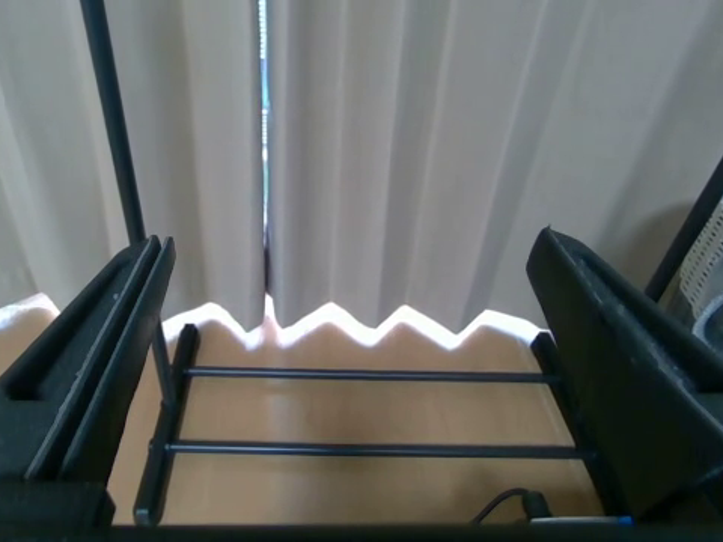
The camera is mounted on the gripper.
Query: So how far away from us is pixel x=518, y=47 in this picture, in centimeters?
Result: About 73.7 cm
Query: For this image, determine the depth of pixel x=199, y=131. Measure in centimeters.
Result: About 83.4 cm
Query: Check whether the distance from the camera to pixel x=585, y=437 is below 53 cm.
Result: No
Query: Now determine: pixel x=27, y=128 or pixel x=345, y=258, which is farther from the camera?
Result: Pixel x=345, y=258
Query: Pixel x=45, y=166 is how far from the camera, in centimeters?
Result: About 83.2 cm
